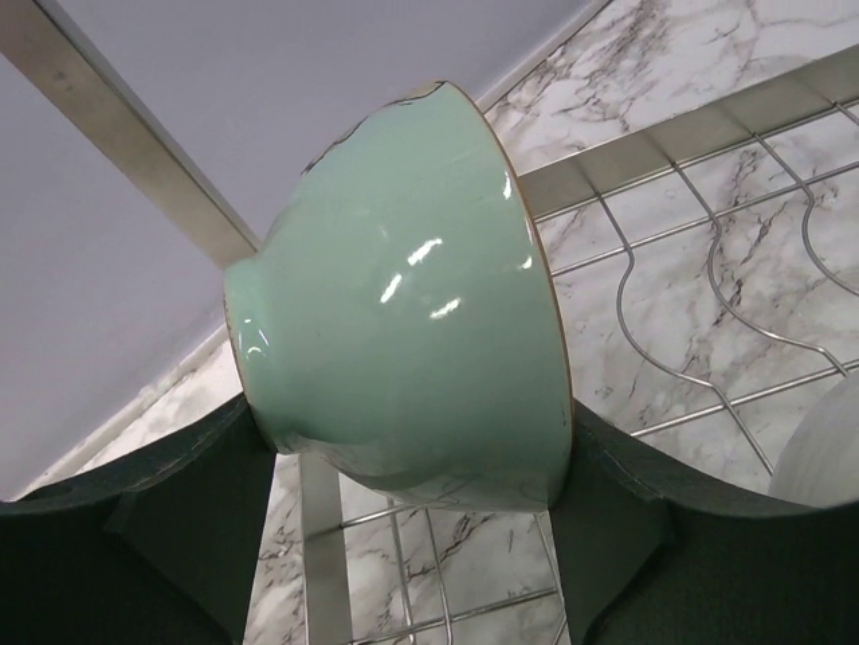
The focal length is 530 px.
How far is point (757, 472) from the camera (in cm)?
21.1
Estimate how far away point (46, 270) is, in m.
0.29
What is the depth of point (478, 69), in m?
0.42
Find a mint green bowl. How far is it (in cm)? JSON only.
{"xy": [395, 323], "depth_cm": 9.9}
